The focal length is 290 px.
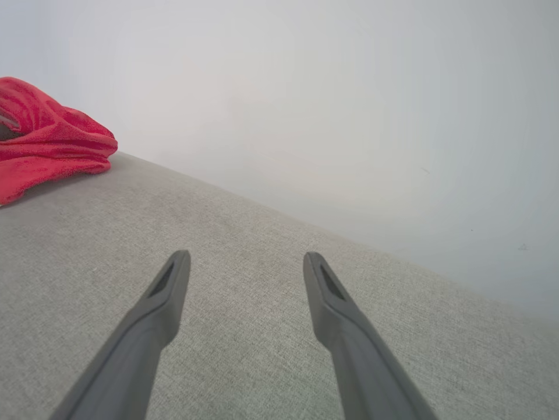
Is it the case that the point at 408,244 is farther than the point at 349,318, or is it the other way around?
the point at 408,244

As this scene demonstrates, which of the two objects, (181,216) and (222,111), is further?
(222,111)

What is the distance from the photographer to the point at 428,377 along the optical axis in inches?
7.22

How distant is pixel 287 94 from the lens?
467 millimetres

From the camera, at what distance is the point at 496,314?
0.780 feet

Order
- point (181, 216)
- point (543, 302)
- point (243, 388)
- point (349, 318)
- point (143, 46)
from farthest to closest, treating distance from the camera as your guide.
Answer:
point (143, 46)
point (543, 302)
point (181, 216)
point (243, 388)
point (349, 318)

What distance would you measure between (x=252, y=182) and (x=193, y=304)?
0.399 metres

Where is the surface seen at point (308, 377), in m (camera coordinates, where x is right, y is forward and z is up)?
(0.017, 0.172, -0.098)

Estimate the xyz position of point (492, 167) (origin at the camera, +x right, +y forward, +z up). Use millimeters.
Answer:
(256, 374, 51)

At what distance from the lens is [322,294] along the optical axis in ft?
0.282

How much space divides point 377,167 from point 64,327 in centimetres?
42.0

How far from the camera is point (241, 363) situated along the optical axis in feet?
0.563

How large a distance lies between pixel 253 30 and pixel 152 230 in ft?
1.180

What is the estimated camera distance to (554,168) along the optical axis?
1.134 ft

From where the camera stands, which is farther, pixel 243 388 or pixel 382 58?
pixel 382 58

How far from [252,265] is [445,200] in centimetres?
30.7

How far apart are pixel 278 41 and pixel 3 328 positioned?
18.33 inches

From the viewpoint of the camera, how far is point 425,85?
0.373m

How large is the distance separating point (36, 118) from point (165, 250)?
256 mm

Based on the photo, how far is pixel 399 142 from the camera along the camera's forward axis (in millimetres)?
416

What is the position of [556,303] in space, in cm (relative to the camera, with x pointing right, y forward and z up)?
(35.7, 40.2, -12.1)

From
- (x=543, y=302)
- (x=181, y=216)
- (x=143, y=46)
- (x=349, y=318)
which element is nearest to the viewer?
(x=349, y=318)

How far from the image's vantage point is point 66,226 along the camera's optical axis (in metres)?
0.257
